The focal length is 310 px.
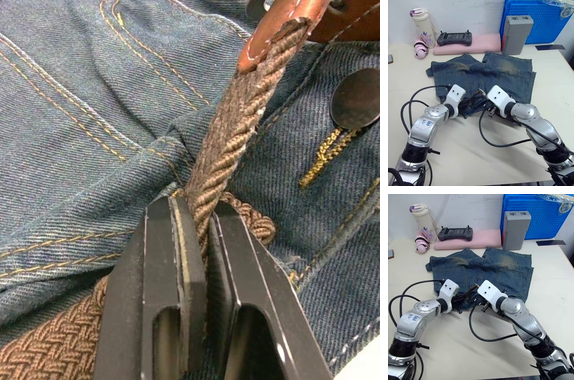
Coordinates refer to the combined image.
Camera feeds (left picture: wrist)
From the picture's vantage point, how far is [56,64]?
136mm

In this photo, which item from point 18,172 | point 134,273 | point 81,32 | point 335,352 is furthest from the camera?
point 81,32

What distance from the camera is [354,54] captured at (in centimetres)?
10.2

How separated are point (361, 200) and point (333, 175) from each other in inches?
0.41

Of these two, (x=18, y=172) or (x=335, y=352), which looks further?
(x=18, y=172)

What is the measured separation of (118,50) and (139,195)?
0.075 m

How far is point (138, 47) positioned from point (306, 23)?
89 mm

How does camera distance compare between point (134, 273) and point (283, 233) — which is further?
point (283, 233)

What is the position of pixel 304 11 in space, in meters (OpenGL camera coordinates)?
(0.025, 0.040, -0.069)

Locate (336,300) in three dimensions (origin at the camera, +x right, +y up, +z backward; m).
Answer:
(0.040, -0.031, -0.087)

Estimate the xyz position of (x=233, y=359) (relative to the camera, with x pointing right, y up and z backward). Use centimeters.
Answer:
(0.9, -3.4, -6.1)

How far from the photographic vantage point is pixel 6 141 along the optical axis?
4.68 inches

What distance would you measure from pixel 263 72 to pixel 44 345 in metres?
0.080

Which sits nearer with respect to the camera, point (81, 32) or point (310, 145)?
point (310, 145)

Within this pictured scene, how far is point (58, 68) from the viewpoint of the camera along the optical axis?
0.135 m

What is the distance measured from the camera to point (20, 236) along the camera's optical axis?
9.6 centimetres

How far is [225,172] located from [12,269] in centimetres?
6.7

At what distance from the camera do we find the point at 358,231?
0.294 feet

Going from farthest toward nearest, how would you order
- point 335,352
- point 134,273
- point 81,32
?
point 81,32
point 335,352
point 134,273

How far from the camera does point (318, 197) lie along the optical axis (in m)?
0.093

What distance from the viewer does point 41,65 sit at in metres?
0.136

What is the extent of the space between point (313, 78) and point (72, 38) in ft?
0.358

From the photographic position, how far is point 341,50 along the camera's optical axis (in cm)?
10.4
